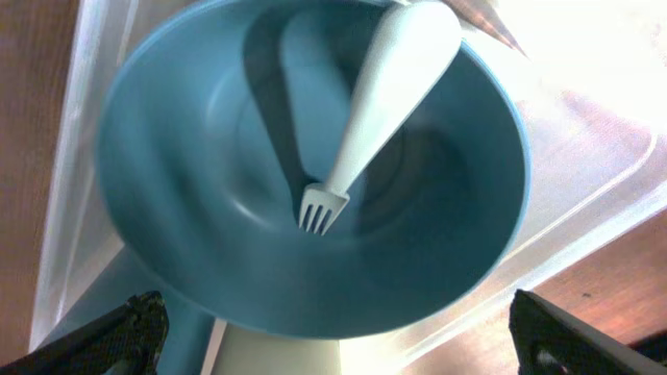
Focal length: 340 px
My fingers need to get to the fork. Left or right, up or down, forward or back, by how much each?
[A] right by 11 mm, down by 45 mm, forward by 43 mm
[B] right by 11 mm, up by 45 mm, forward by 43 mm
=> B
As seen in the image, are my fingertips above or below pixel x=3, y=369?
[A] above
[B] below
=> A
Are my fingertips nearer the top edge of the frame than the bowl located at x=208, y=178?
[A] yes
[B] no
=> B
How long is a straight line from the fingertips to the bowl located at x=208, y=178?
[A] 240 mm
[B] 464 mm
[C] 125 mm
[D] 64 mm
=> C
